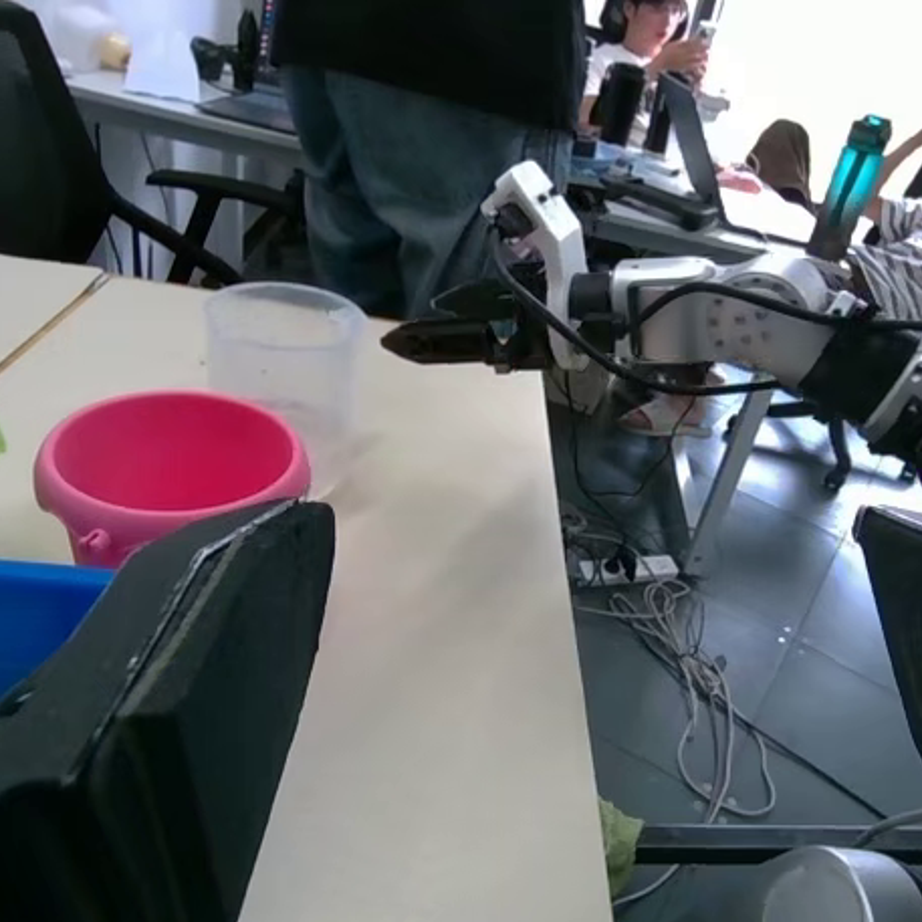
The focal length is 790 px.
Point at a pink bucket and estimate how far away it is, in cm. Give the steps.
Location: (118, 463)
Opposite edges: (45, 508), (279, 419)
Apparent size = sqrt((279 - 45)**2 + (508 - 419)**2) = 250 px
True size ~ 10.7 cm
Depth = focal length * true size / apparent size = 790 * 10.7 / 250 = 33.8 cm
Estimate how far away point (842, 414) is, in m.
0.44
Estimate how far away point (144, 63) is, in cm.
120.6
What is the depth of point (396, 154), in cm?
96.0
